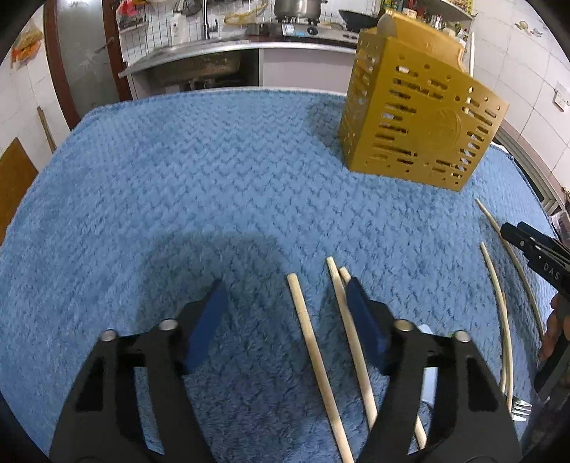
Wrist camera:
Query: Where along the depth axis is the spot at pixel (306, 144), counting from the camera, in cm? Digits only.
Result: 21.9
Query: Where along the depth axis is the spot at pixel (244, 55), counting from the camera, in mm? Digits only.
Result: 778
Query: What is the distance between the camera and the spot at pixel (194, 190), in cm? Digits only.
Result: 17.3
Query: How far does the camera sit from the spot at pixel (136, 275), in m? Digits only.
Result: 0.126
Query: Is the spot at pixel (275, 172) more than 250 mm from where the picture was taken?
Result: No.
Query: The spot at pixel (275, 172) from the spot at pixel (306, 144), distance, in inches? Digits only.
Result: 2.3
